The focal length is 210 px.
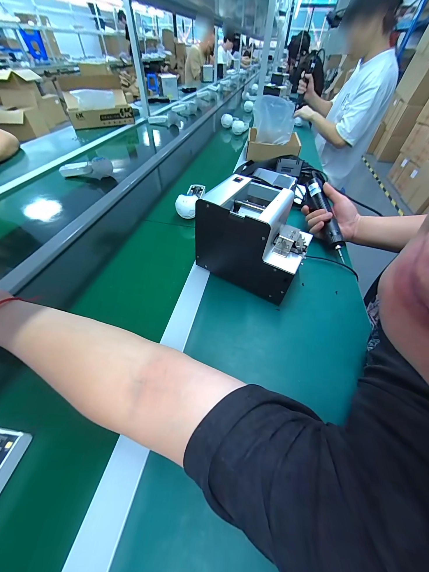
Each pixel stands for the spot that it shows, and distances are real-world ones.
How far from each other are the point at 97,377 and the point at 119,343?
0.041m

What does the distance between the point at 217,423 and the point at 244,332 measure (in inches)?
7.07

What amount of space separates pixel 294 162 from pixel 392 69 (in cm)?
88.6

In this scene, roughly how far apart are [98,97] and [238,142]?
2.399 feet

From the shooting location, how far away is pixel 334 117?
1.149 metres

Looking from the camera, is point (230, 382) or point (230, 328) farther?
point (230, 328)

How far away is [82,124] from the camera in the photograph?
3.671 feet

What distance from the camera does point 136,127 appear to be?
4.063 ft

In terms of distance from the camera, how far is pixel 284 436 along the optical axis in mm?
169

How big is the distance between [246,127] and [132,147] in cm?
68.7

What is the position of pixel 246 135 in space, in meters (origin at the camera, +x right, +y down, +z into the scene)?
(0.172, -0.802, 1.119)

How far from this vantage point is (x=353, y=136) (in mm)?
1052

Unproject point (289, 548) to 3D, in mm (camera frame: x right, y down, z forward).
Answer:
(49, 173, 138)

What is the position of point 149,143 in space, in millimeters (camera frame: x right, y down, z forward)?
(-410, -895, 1312)

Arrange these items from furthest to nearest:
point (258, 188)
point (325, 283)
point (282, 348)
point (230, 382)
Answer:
point (325, 283) > point (258, 188) > point (282, 348) > point (230, 382)

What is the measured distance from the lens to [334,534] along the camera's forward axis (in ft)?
0.412

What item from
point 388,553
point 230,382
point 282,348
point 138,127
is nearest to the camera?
point 388,553

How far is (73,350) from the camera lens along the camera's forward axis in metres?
0.237

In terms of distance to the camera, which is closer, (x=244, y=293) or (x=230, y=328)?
(x=230, y=328)

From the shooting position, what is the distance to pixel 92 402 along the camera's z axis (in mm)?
212

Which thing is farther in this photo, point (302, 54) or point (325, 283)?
point (302, 54)

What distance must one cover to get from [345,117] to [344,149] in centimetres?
17.5

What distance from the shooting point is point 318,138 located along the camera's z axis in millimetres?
1251
